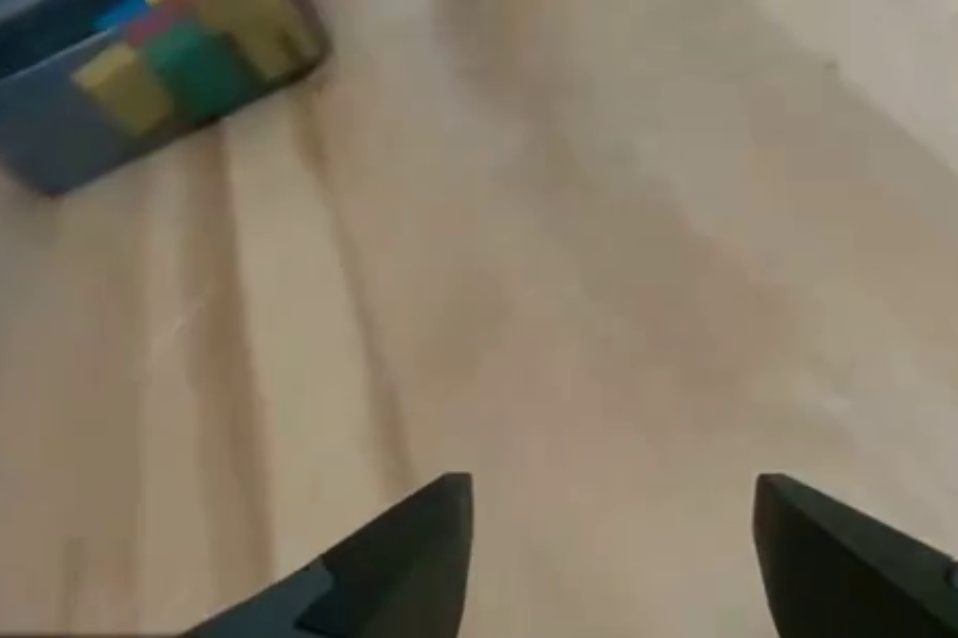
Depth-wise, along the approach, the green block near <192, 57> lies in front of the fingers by 0.264 meters.
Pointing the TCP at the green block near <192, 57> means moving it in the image up.
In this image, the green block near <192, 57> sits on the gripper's left.
